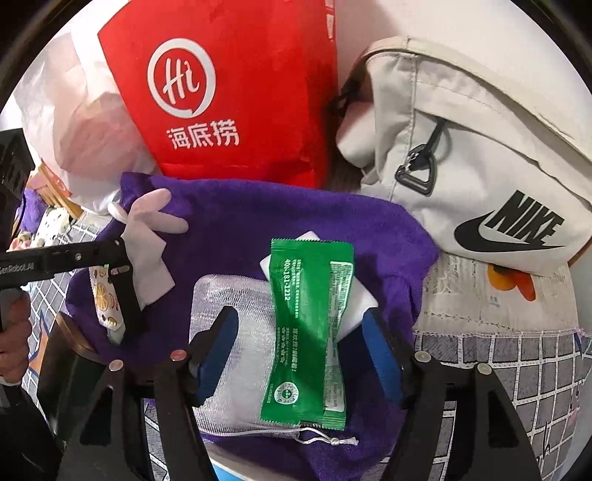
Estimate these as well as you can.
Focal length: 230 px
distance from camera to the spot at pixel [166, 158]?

23.3 cm

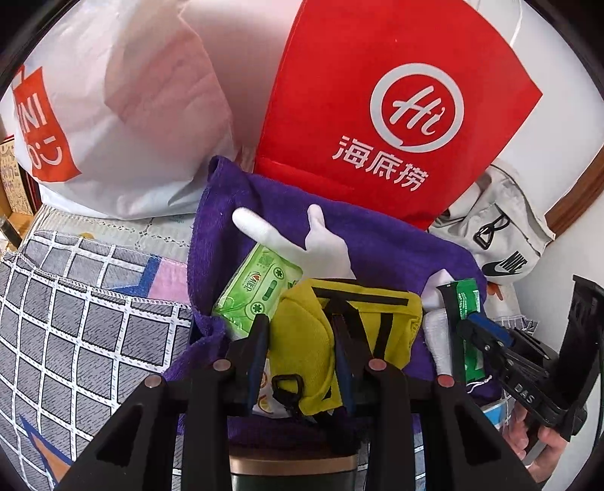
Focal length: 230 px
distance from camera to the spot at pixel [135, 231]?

17.4 cm

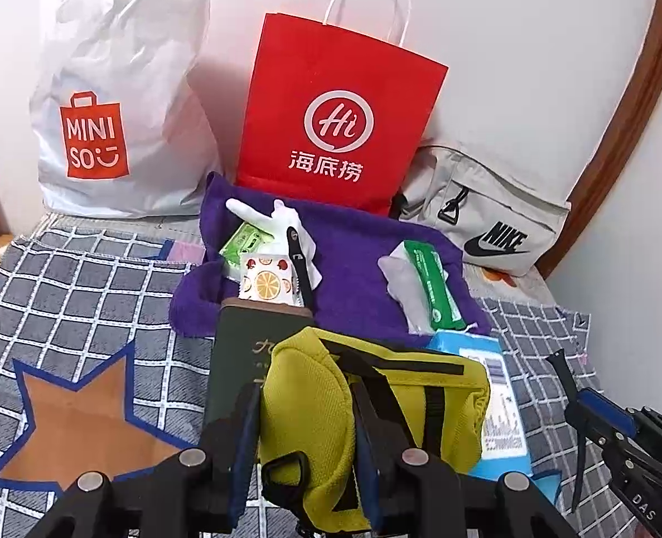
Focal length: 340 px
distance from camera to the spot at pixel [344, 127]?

40.5 cm

